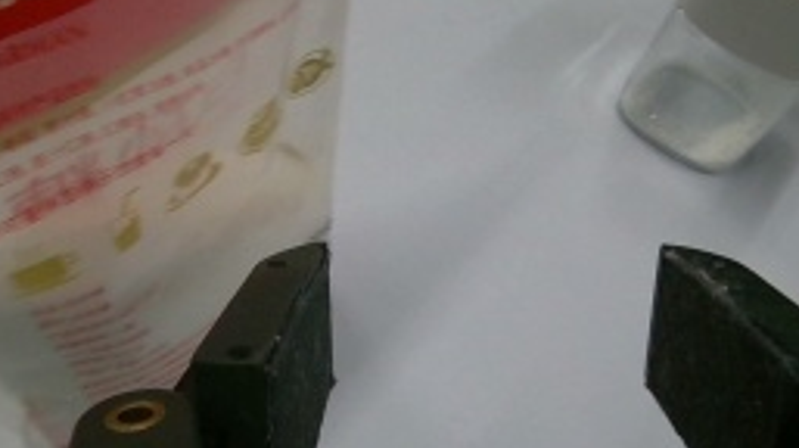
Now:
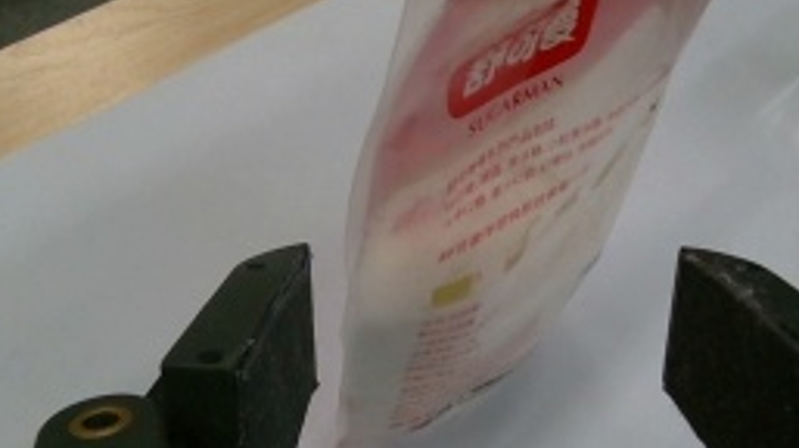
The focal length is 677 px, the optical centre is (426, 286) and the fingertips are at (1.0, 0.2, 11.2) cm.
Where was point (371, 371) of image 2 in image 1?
[23, 370]
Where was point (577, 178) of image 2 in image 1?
[180, 142]
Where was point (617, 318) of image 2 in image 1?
[392, 290]
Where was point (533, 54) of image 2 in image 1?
[13, 0]
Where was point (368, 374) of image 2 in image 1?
[22, 374]
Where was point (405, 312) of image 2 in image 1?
out of view
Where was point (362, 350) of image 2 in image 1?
out of view
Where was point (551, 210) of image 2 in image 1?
[159, 178]
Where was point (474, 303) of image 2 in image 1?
[93, 286]
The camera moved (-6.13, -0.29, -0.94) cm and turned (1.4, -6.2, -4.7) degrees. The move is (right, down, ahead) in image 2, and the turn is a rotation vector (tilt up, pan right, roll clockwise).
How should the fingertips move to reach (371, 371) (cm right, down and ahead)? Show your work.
Same point in image 1: (23, 370)
Lens distortion: small
With the camera's turn undone = (23, 370) rotated by (-1.4, 6.2, 4.7) degrees = (110, 353)
Parallax in x = 110 - 371 = -261 px
Pixels from centre = 110 - 426 = -316 px
Depth = (focal length * move right - pixels from centre * move ahead) / parallax = (677 * (-6.13) - (-316) * (-0.94)) / (-261) = (-4150.01 - 297.04) / (-261) = -4447.05 / (-261) = 17.0 cm
Right of the camera = (x - centre x) * depth / focal length = (371 - 426) * 17.0 / 677 = -1.4 cm
Down from the camera = (y - centre y) * depth / focal length = (371 - 286) * 17.0 / 677 = 2.1 cm
Offset = (right, down, depth) - fingertips = (-1.4, 2.1, 17.0) - (1.0, 0.2, 11.2) = (-2.4, 1.9, 5.8) cm
If I closed now, would that point be between the fingertips? no
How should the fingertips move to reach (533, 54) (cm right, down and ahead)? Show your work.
Same point in image 1: (13, 0)
Lens distortion: small
With the camera's turn undone = (13, 0) rotated by (-1.4, 6.2, 4.7) degrees = (133, 7)
Parallax in x = 133 - 533 = -400 px
Pixels from centre = 133 - 426 = -293 px
Depth = (focal length * move right - pixels from centre * move ahead) / parallax = (677 * (-6.13) - (-293) * (-0.94)) / (-400) = (-4150.01 - 275.42) / (-400) = -4425.43 / (-400) = 11.1 cm
Right of the camera = (x - centre x) * depth / focal length = (533 - 426) * 11.1 / 677 = 1.8 cm
Down from the camera = (y - centre y) * depth / focal length = (54 - 286) * 11.1 / 677 = -3.8 cm
Offset = (right, down, depth) - fingertips = (1.8, -3.8, 11.1) - (1.0, 0.2, 11.2) = (0.8, -4.0, -0.1) cm
If I closed now, would that point be between the fingertips? no
